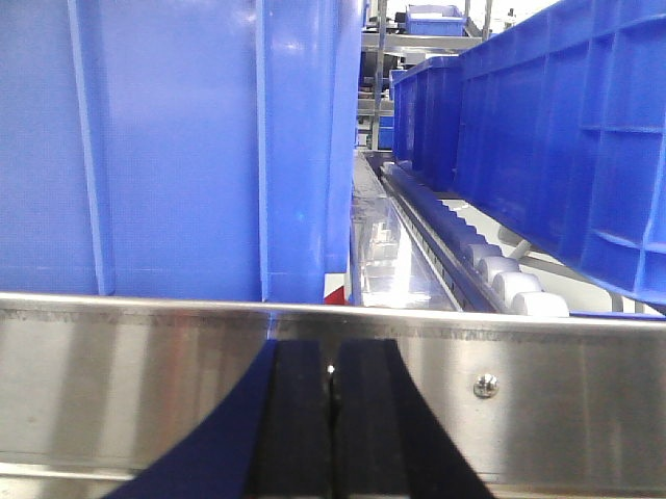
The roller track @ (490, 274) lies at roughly 26.7 cm from the camera.
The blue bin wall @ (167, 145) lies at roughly 20.3 cm from the camera.
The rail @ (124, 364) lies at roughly 19.8 cm from the camera.
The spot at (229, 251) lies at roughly 21.7 cm from the camera.
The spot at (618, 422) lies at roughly 20.5 cm from the camera.
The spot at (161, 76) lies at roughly 19.5 cm from the camera.
